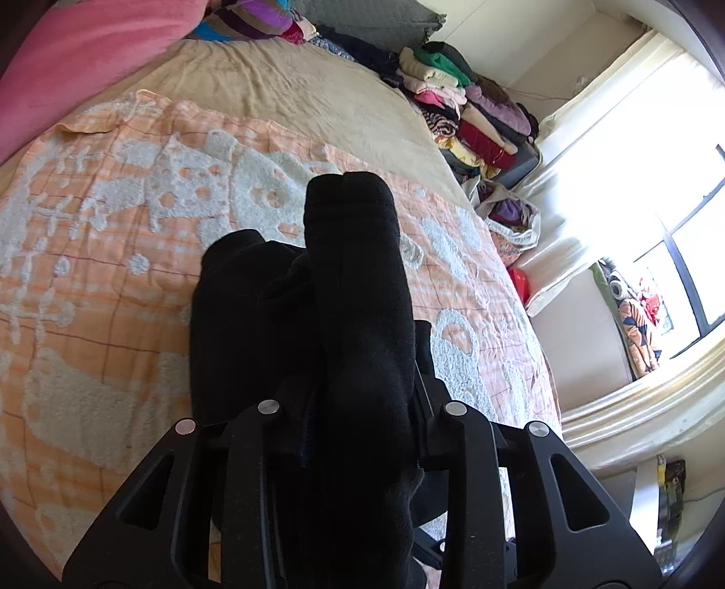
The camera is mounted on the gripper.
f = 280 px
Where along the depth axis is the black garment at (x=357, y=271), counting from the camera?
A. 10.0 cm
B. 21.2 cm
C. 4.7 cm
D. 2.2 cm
A.
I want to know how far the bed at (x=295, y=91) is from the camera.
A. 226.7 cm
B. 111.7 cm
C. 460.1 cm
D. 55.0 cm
D.
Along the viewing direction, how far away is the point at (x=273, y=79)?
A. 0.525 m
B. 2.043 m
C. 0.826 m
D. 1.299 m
A.
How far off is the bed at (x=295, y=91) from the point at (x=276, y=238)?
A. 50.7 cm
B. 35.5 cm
A.
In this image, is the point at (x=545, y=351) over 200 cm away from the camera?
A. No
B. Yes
A.
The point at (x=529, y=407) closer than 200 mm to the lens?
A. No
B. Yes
A.
